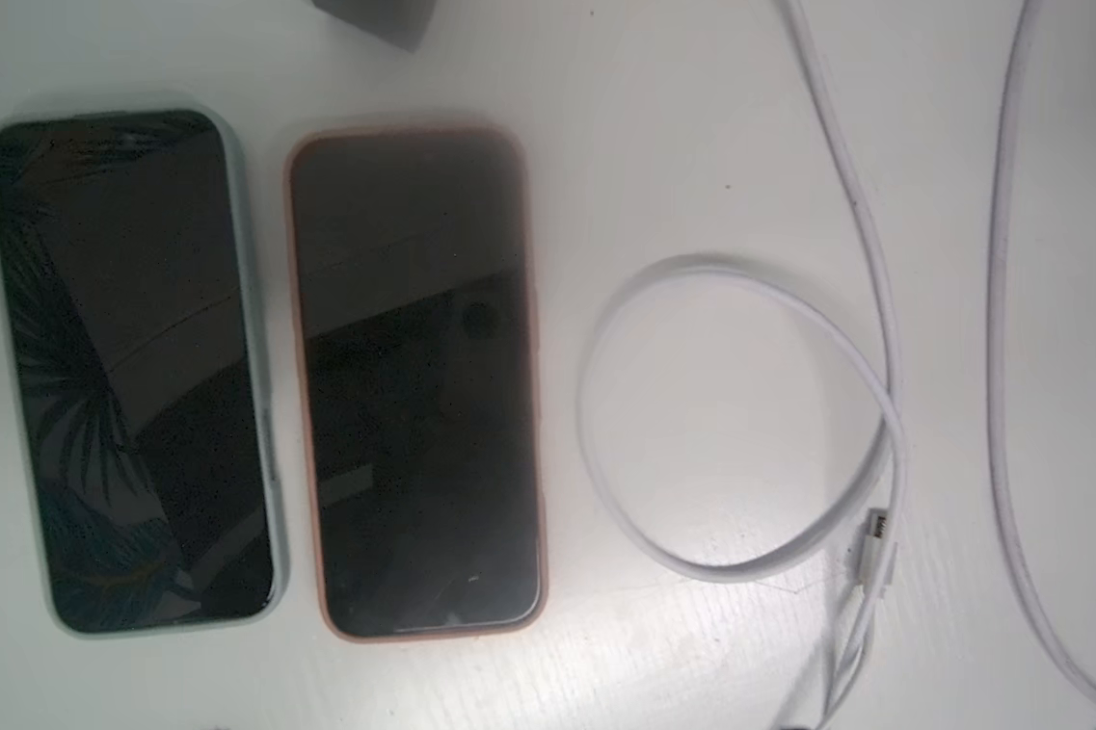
The width across the pale green case at (132, 371) works out to 72 millimetres.
The photo places the pale green case at (132, 371) at a depth of 195 millimetres.
